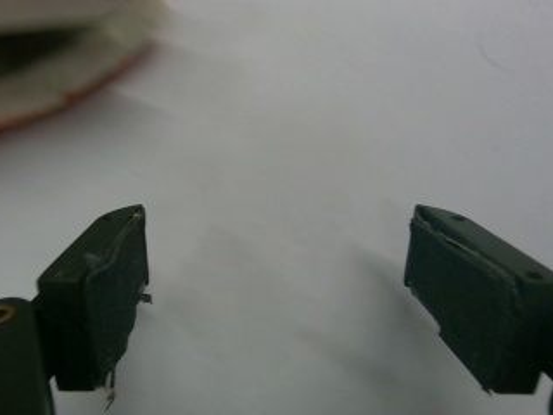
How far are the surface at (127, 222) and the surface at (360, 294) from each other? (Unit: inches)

2.9

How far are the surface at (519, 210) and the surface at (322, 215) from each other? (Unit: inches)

2.8

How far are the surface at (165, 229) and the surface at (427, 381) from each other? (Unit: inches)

3.6

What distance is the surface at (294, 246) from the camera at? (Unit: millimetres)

124

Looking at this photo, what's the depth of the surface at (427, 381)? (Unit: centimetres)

11.0

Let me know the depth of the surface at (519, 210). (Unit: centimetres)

14.1

